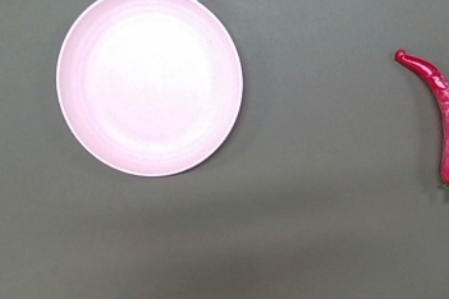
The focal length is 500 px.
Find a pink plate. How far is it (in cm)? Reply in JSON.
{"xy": [149, 67], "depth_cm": 53.3}
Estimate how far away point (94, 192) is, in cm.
57.0
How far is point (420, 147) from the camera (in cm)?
55.5
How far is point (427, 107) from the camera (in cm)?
54.7
